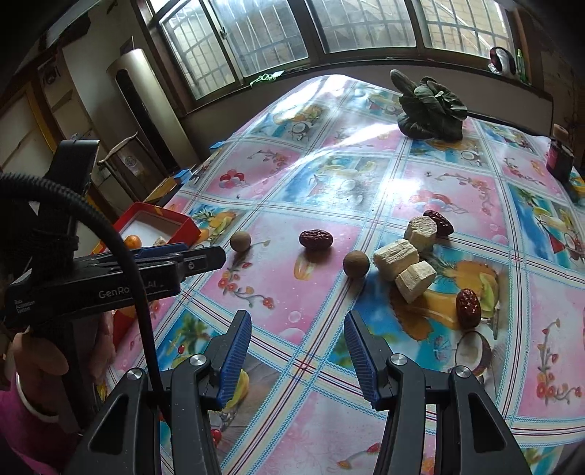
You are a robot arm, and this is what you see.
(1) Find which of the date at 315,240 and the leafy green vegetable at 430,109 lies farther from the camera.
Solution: The leafy green vegetable.
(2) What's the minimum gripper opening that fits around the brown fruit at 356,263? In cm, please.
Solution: 2.1 centimetres.
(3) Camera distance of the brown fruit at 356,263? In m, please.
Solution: 0.164 metres.
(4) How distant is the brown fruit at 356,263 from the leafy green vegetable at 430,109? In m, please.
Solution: 0.323 metres.
